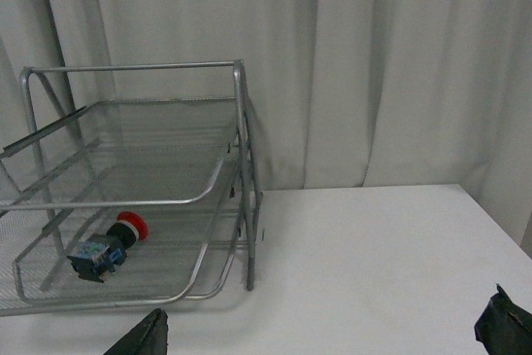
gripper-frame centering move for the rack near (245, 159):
5 centimetres to the left; 11 centimetres down
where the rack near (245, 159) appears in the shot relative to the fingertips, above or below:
above
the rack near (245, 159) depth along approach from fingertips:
39 centimetres
